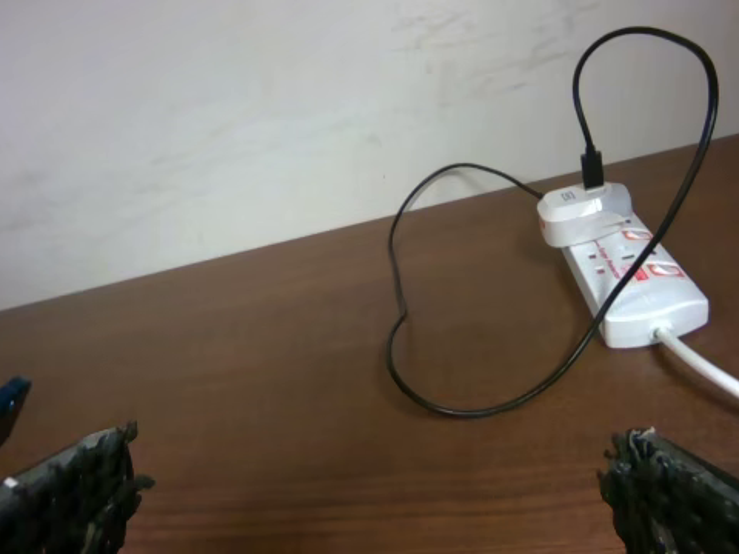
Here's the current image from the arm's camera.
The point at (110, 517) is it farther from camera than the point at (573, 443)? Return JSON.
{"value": false}

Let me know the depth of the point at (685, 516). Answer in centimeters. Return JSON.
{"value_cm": 7.3}

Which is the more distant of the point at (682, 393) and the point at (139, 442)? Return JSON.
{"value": "point at (139, 442)"}

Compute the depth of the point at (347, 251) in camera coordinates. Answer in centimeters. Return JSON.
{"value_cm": 57.3}

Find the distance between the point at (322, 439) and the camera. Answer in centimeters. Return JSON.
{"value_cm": 33.5}

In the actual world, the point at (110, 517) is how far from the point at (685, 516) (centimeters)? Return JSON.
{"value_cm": 9.3}

